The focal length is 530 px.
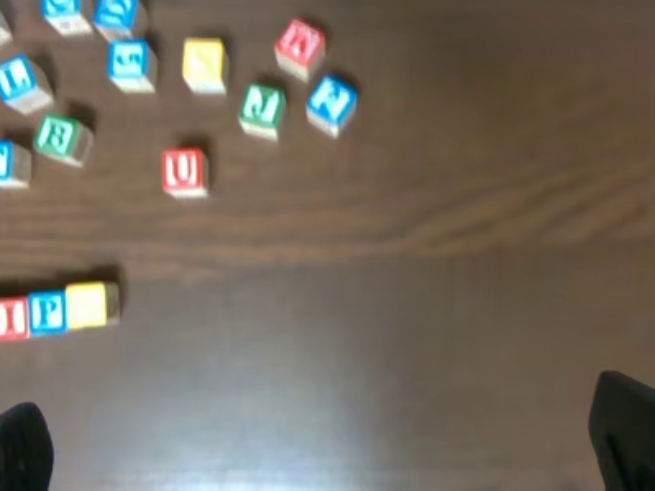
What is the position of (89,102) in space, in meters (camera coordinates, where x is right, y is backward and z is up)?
(-0.202, -0.439, 0.121)

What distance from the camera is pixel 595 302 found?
0.427 meters

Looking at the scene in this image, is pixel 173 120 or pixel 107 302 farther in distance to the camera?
pixel 173 120

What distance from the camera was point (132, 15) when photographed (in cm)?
41.4

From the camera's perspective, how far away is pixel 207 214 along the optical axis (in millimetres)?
432

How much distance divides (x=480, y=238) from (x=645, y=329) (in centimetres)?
14.5

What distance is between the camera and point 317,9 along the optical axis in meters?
0.446

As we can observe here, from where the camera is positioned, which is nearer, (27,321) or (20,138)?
(27,321)

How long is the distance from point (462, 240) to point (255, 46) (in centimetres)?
23.5

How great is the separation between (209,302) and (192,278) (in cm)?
2.4

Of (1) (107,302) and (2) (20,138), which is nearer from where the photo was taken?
(1) (107,302)

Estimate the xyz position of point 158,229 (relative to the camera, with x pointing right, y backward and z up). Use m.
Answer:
(-0.139, -0.431, 0.014)

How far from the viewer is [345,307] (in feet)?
1.397

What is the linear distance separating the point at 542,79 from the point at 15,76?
0.426 metres

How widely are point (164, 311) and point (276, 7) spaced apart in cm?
27.1

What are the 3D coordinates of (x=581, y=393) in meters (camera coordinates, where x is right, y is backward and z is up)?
(0.196, -0.421, -0.114)

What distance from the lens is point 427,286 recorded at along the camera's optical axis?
1.403 feet

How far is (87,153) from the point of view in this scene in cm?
43.4

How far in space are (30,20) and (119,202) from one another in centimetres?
18.2

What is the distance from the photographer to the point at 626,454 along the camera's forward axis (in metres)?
0.088

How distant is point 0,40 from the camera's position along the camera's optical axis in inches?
17.21
